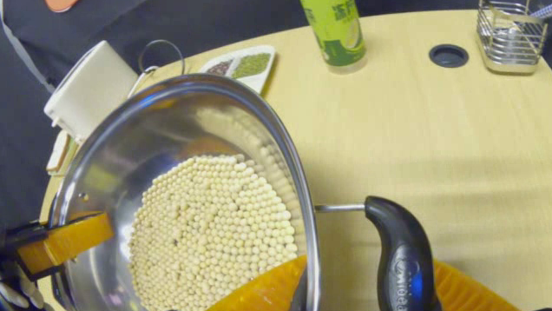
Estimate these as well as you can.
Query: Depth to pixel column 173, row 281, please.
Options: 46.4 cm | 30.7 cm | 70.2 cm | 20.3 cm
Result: 20.3 cm
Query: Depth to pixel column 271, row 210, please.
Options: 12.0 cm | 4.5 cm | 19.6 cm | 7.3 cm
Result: 19.6 cm
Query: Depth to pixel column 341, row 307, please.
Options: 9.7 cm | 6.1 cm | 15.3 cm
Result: 15.3 cm
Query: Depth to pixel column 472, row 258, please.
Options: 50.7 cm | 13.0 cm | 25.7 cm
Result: 13.0 cm
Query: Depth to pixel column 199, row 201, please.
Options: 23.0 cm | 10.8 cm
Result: 23.0 cm
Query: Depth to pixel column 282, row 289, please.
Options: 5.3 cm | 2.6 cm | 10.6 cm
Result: 10.6 cm
